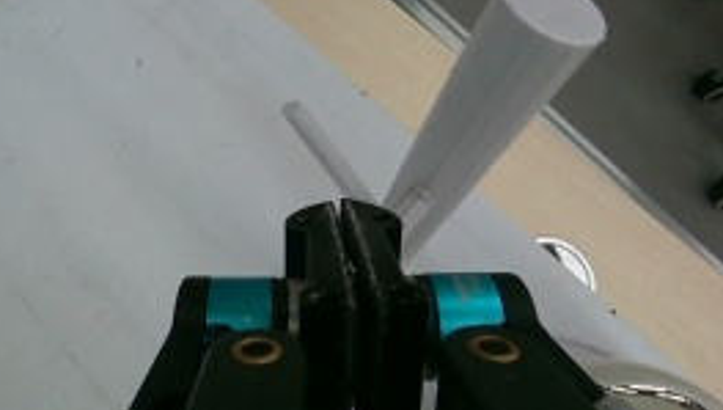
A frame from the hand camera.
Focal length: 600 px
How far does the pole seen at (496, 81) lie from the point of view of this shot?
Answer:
0.115 m
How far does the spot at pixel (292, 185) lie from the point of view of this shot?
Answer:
0.357 m
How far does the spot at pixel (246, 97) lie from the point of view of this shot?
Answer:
0.374 m
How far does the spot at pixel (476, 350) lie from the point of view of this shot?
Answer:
0.074 m
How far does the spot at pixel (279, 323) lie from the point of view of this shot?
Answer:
0.087 m
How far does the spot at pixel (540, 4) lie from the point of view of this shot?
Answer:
0.105 m
